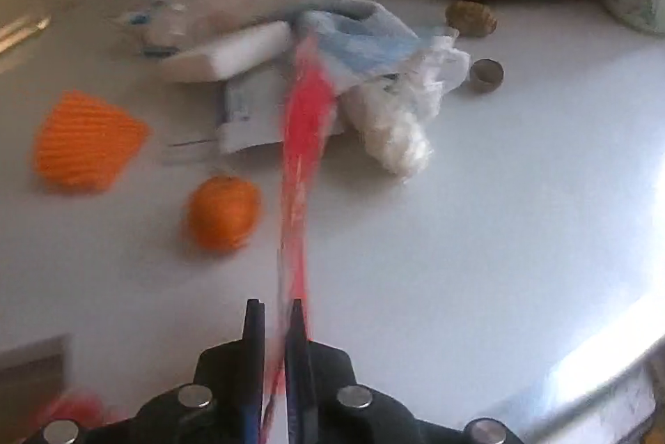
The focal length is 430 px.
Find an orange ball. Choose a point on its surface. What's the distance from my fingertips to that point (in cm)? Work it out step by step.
Where the fingertips would meet: at (275, 323), depth ~ 12.9 cm
Orange ball: at (223, 212), depth ~ 19.4 cm
Ahead = object depth - fingertip depth = 19.4 - 12.9 = 6.5 cm
Right of the fingertips ~ -2.3 cm
Down from the fingertips ~ -3.3 cm
Straight-line distance = sqrt(ahead**2 + right**2 + down**2) = sqrt(6.5**2 + (-2.3)**2 + (-3.3)**2) = 7.6 cm
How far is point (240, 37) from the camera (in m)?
0.257
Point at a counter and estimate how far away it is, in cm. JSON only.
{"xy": [588, 180], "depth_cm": 18.6}
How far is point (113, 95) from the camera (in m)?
0.352
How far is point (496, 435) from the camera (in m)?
0.063
